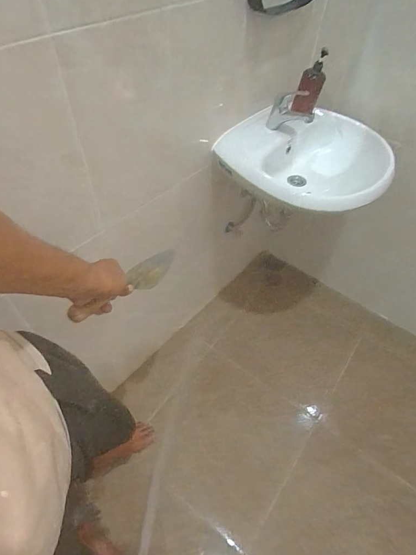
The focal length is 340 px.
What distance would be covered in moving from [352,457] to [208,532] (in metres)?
0.577

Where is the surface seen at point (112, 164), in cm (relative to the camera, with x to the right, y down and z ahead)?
(-21.6, -25.5, 77.1)

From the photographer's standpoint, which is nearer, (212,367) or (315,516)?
(315,516)

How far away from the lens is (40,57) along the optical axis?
50.8cm

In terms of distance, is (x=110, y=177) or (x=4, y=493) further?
(x=110, y=177)

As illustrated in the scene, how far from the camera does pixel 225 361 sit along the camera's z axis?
4.654 ft

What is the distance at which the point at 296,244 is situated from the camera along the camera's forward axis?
1.755 m

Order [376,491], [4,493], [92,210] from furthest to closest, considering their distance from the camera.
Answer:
[376,491] → [92,210] → [4,493]

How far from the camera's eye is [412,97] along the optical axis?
1.130 m

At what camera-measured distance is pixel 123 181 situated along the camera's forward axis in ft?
2.695

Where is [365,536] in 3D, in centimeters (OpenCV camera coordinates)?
(49.1, 80.5, 105.8)

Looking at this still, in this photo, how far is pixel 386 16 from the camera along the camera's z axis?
1.021 metres

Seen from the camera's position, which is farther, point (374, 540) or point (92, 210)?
point (374, 540)

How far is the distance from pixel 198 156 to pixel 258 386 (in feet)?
2.882

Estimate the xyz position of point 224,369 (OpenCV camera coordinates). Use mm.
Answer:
(69, 377, 1388)

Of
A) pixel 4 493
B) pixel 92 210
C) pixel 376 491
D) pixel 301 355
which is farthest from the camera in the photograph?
pixel 301 355

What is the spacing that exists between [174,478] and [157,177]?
3.119ft

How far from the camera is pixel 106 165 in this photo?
754mm

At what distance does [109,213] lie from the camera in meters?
0.818

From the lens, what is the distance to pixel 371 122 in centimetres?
121.6

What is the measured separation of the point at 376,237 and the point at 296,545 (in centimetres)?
125.5

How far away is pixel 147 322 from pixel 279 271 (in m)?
0.780

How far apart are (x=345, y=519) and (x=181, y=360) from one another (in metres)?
0.776
